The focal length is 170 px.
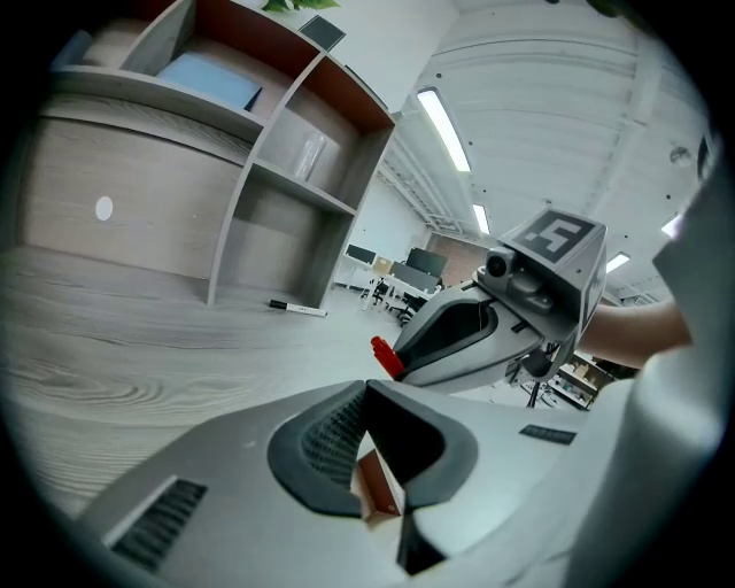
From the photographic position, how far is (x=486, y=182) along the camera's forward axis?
2.21 m

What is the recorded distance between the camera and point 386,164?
3.02 metres

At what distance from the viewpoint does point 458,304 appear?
13.8cm

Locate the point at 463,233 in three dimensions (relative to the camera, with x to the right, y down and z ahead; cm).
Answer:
(268.3, -154.3, 424.0)

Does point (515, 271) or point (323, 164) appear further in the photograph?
point (323, 164)

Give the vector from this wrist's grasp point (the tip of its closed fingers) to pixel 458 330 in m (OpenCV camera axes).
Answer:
(0.077, -0.017, 0.034)

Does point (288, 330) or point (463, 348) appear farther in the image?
point (288, 330)

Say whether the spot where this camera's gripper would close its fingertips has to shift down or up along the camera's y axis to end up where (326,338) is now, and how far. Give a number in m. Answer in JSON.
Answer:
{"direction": "down", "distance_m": 0.046}

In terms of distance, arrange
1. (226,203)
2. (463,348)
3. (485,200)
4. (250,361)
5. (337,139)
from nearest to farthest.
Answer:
1. (463,348)
2. (250,361)
3. (226,203)
4. (337,139)
5. (485,200)

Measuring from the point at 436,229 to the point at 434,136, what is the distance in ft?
10.10

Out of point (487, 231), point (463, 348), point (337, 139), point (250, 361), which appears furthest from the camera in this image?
point (487, 231)

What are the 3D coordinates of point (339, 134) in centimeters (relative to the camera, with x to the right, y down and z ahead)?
(-7.2, -43.4, 38.5)

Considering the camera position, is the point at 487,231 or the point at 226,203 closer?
the point at 226,203

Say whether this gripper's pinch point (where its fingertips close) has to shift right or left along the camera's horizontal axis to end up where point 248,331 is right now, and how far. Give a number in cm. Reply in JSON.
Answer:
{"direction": "left", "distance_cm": 20.1}

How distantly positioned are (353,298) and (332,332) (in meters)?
3.17

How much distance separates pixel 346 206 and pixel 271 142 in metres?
0.24

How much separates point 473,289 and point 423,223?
520.1 centimetres

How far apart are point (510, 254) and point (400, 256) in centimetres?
466.0

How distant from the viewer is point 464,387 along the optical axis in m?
0.09

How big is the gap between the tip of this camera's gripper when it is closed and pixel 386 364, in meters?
0.008

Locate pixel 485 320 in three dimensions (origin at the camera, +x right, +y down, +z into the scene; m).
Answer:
(0.096, 0.025, 0.121)

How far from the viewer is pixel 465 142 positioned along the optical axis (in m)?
1.68

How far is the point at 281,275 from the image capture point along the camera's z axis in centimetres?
46.3

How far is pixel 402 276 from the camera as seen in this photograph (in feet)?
8.38

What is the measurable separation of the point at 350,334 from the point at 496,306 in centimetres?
33.1

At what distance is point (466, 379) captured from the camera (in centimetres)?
9.0

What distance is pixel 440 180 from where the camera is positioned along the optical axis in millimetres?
2831
